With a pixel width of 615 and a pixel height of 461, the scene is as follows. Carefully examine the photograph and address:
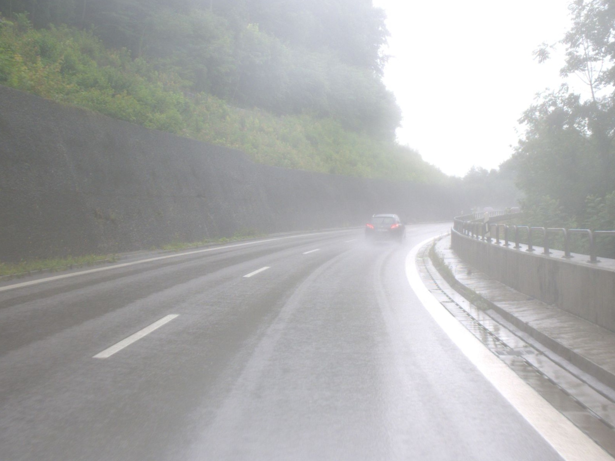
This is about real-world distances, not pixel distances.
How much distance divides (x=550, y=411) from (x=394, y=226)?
5221 centimetres

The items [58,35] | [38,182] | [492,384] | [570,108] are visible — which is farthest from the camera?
[58,35]

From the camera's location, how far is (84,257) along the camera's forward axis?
34974 millimetres

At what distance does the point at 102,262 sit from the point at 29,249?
13.8ft

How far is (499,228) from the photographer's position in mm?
29456

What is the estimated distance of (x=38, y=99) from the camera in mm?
38985

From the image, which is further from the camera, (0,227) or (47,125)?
(47,125)

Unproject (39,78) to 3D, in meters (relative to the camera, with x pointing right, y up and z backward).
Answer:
(-8.52, 4.81, -42.46)

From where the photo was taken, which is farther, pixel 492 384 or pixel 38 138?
pixel 38 138

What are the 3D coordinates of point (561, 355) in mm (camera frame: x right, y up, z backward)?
(2700, -1323, -14132)

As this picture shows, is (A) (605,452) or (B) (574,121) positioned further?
(B) (574,121)

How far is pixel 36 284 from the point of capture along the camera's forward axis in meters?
26.9

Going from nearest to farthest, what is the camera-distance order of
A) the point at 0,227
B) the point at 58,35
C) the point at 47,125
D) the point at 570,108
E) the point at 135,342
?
the point at 135,342 → the point at 0,227 → the point at 47,125 → the point at 570,108 → the point at 58,35

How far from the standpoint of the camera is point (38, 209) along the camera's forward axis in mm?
34663

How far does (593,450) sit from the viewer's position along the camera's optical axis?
28.3 feet

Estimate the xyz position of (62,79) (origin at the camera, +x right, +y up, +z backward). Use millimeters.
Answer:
(-8157, 5014, -44438)

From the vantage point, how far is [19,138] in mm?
35157

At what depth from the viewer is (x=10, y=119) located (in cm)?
3470

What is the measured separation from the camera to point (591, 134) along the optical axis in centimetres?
4335

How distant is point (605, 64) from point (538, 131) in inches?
299

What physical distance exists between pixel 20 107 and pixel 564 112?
57.9 ft

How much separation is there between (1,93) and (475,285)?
15.2m

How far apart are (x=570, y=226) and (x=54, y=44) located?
34291 mm
